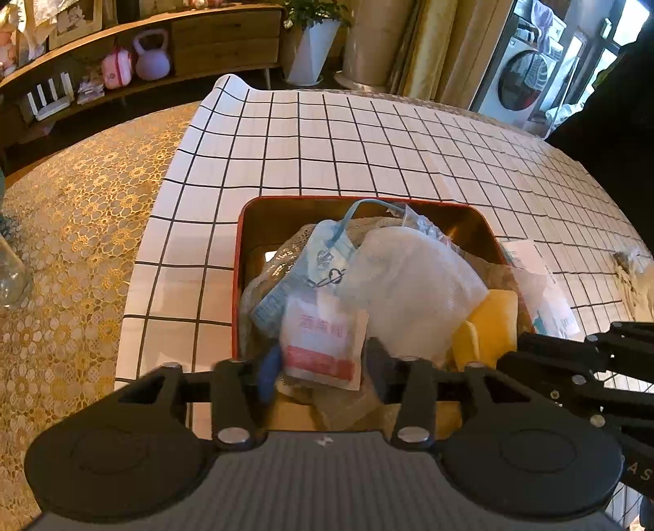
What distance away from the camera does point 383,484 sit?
0.046m

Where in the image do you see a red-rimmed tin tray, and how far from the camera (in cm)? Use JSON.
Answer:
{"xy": [237, 286], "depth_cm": 15.8}

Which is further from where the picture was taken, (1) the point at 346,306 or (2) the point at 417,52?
(2) the point at 417,52

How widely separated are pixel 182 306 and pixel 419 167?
0.995ft

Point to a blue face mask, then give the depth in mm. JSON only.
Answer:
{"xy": [315, 262], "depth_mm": 186}

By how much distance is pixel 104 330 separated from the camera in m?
0.188

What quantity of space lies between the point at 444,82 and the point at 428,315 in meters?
1.657

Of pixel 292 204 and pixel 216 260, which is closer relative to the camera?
pixel 292 204

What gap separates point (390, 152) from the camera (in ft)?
1.168

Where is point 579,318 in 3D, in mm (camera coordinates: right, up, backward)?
(293, -54, -256)

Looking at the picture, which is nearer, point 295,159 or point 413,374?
point 413,374

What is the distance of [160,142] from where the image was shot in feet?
1.033

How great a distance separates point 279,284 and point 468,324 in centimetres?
11.2

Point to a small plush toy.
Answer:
[634,278]

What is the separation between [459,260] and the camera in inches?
6.88

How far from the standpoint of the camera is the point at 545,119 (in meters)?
1.751

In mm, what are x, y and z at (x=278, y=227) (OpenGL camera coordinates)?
(-32, 31, -211)

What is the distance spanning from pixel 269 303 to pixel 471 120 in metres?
0.524

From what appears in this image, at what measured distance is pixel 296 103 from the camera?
395 millimetres

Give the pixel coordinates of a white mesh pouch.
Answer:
(413, 286)

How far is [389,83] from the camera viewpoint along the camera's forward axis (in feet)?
4.749
